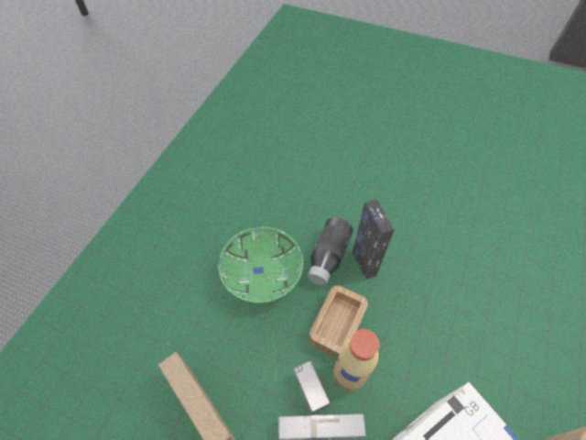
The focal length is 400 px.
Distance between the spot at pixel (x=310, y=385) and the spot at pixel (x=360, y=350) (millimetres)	119
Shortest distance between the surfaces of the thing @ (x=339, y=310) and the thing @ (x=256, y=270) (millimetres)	47
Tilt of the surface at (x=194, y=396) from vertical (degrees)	90
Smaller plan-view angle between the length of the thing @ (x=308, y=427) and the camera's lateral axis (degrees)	2
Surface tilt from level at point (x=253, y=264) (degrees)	0
